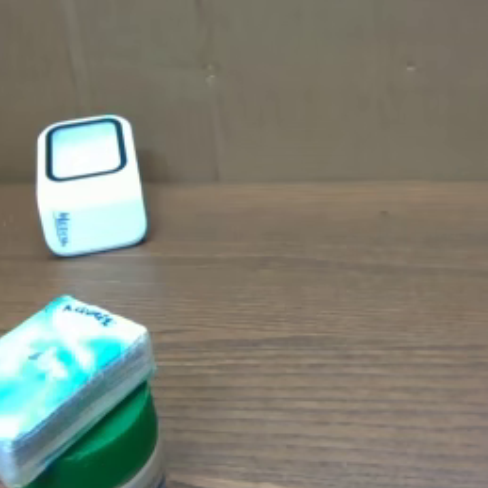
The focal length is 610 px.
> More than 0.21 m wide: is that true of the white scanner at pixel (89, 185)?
no
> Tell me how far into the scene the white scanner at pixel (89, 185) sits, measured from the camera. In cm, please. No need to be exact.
53 cm
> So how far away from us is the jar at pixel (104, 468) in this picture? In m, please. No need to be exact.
0.23 m
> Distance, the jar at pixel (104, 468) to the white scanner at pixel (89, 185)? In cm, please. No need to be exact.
32 cm
